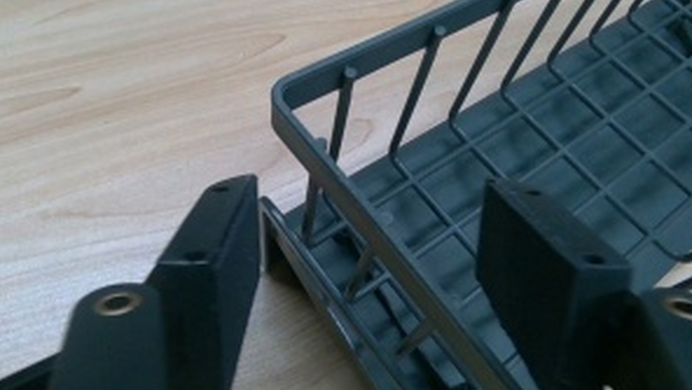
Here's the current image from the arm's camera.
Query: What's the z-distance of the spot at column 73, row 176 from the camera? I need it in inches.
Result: approx. 7.9 in
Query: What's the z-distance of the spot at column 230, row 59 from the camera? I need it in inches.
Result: approx. 9.5 in
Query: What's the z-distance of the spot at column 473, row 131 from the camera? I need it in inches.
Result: approx. 9.3 in
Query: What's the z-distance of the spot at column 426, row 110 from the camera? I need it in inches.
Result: approx. 9.6 in
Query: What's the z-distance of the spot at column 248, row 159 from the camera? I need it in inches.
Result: approx. 8.5 in
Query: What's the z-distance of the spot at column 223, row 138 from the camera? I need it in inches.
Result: approx. 8.6 in
